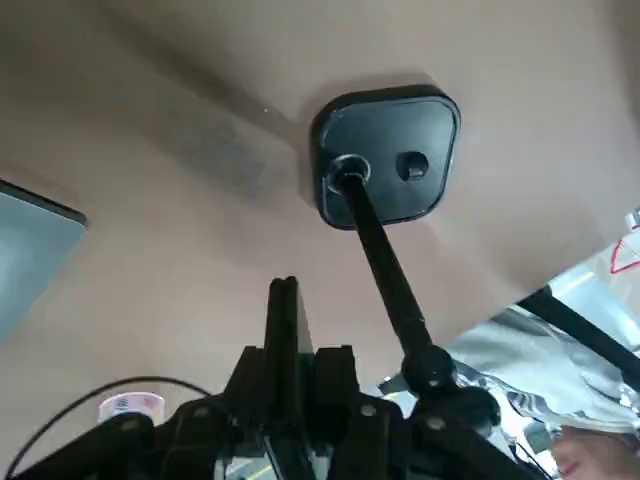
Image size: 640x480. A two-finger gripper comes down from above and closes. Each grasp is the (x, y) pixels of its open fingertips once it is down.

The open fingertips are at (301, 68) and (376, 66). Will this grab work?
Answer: No

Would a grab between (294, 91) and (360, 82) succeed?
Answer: No

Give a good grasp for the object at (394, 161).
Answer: [[373, 339], [455, 320]]

